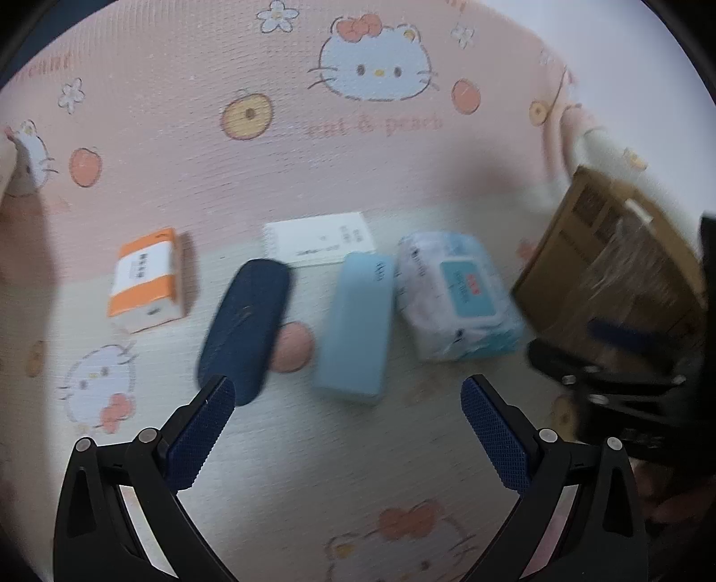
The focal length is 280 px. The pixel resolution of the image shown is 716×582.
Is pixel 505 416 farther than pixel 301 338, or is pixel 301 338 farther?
pixel 301 338

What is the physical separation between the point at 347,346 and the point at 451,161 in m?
0.332

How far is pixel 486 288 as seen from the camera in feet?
0.770

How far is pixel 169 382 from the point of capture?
0.228 m

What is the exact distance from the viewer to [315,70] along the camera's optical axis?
250 mm

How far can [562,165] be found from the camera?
412mm

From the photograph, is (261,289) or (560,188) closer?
(261,289)

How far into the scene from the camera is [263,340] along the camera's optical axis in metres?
0.241

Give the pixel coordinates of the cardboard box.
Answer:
[613, 254]

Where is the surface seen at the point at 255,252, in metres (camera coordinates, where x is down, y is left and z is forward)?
(-0.052, 0.126, 0.332)

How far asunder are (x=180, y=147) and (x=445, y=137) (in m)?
0.372

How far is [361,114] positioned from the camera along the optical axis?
30.4 cm

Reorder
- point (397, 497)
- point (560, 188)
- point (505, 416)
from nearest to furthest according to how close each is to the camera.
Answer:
point (505, 416) < point (397, 497) < point (560, 188)

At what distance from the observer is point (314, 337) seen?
0.276 metres

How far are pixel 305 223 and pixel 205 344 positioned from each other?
200mm

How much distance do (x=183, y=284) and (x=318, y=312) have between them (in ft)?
0.578

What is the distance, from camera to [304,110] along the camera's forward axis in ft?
0.886

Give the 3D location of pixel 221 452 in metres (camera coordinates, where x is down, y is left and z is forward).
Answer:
(0.142, 0.120, 0.197)
